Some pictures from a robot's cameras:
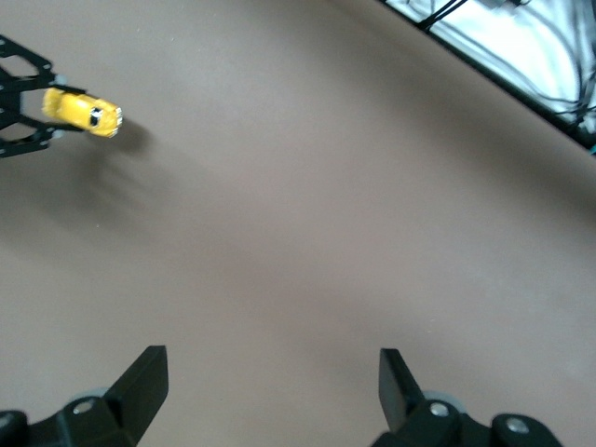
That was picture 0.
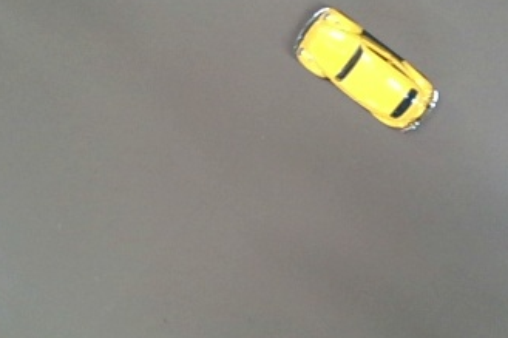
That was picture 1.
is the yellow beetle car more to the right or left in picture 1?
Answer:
right
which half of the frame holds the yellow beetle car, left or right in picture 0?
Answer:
left
